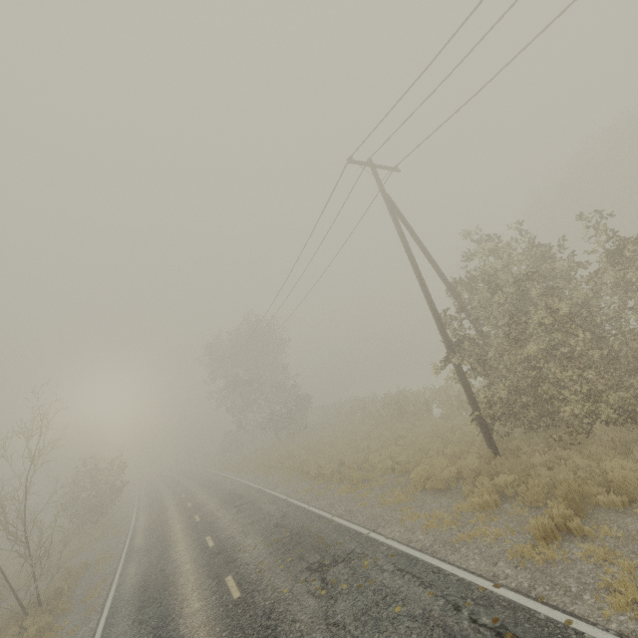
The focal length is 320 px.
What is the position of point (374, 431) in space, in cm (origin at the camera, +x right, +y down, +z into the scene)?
(365, 739, 2103)

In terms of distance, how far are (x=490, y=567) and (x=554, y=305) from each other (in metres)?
6.56

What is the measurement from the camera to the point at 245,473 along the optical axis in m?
26.2

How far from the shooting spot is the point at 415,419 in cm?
1995

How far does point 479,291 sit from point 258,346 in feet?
88.3

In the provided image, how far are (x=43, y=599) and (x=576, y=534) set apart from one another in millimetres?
20968

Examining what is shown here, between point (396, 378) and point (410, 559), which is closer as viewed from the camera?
point (410, 559)

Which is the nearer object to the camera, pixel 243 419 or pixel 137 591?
pixel 137 591

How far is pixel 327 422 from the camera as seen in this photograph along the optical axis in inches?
1348

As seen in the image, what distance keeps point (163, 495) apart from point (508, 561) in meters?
31.6

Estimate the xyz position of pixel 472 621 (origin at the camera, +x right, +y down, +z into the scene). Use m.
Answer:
(2.46, 4.86, 5.13)

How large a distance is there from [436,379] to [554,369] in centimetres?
3265

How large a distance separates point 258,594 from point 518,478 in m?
7.53

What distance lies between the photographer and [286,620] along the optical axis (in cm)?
673

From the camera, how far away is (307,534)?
34.1ft

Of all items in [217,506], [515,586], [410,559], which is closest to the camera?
[515,586]

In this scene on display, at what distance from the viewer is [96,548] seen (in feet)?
68.7

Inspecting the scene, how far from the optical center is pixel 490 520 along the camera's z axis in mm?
7762

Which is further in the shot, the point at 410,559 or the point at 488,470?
the point at 488,470

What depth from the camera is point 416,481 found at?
11.0 metres

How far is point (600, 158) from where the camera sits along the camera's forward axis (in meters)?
30.1

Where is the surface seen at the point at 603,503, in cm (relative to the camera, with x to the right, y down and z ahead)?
(601, 391, 674)

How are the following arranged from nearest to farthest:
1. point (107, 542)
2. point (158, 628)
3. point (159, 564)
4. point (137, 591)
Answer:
point (158, 628)
point (137, 591)
point (159, 564)
point (107, 542)
